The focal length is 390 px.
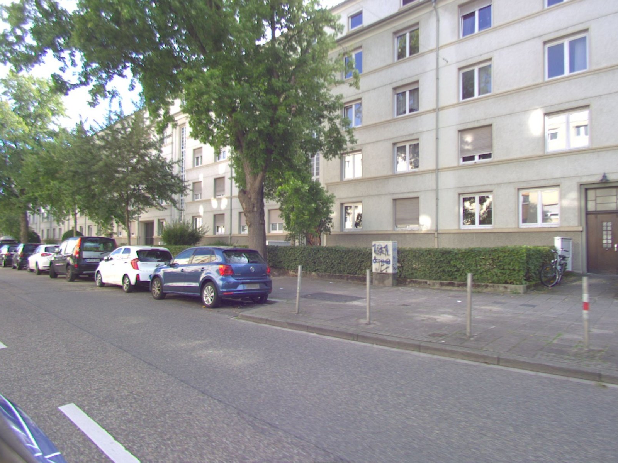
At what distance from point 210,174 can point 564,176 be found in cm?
2638

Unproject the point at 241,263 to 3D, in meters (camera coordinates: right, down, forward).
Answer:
(-1.56, 0.72, 9.05)

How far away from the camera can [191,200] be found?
35.7 metres

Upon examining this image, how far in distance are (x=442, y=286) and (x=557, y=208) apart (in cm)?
818

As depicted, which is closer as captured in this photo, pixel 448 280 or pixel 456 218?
pixel 448 280

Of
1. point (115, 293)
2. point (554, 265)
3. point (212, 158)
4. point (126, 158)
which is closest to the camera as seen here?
point (554, 265)

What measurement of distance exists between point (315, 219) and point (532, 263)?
9.06 meters

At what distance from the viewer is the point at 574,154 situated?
14.9 meters

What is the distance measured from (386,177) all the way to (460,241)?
5.35 metres

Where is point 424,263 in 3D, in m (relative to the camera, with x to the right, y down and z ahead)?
(3.52, 0.96, 11.59)

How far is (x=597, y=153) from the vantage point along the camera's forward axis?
1436cm

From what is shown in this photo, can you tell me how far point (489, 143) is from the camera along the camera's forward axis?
17392 millimetres

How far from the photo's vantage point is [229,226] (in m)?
31.4

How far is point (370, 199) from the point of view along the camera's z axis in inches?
855

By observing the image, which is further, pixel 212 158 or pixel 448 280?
pixel 212 158

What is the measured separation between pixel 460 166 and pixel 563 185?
4.42 m

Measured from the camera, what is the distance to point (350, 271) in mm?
14050

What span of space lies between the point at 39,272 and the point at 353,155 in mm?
17392

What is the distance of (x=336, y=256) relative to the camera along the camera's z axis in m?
13.9

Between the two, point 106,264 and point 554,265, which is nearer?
point 554,265

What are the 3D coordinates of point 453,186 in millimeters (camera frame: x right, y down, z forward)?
(6997, -2108, 18357)

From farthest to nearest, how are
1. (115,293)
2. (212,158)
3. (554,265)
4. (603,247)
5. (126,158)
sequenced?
1. (212,158)
2. (126,158)
3. (603,247)
4. (115,293)
5. (554,265)

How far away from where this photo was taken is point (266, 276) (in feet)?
31.8
